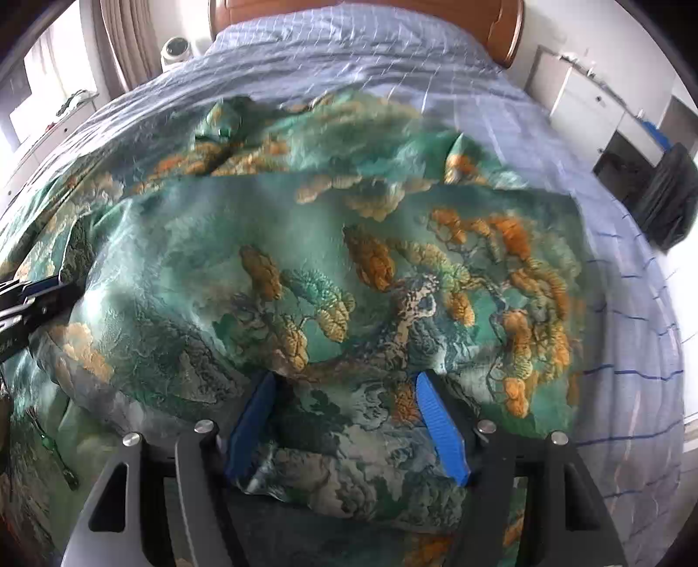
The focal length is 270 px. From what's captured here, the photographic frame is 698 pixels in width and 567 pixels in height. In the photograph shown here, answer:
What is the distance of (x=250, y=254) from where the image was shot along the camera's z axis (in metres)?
0.113

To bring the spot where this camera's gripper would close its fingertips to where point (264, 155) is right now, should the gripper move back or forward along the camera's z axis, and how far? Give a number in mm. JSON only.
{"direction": "forward", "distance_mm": 42}

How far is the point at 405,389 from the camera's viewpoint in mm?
102

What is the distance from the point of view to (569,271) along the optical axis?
0.112 metres

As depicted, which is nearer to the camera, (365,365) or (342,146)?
(365,365)

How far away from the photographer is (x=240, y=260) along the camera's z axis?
0.112m

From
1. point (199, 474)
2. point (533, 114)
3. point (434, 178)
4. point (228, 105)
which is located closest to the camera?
point (199, 474)

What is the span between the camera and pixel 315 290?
109 mm

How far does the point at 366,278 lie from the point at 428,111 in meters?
0.296

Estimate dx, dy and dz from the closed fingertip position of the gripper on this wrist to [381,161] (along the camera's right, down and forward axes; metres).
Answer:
(0.024, -0.129, 0.030)

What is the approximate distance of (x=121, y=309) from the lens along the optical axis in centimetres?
10.4

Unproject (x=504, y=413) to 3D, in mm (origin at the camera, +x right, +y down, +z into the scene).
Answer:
(69, 48, 92)

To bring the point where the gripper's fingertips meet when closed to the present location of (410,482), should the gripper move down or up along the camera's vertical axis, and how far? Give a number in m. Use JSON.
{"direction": "down", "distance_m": 0.034}

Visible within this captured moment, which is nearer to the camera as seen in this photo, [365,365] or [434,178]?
[365,365]

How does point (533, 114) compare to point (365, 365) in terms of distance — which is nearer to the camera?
point (365, 365)

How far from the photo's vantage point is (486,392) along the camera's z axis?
9.7 centimetres

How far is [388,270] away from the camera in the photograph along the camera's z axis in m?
0.113

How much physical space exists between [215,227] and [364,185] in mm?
77

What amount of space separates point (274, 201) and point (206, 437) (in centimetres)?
10.6

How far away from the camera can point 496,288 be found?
0.110 m

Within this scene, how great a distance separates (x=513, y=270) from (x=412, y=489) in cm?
11.0

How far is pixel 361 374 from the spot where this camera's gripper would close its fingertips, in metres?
0.028

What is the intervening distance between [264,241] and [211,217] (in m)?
0.034

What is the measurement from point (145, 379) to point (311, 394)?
8.0 cm

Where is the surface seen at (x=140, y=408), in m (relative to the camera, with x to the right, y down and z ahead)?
(-0.094, 0.050, 0.090)

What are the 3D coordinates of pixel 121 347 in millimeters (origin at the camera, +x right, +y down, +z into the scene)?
(-111, 23, 98)

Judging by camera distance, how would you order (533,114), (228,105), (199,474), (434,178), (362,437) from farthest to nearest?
(533,114) > (228,105) > (434,178) > (362,437) > (199,474)
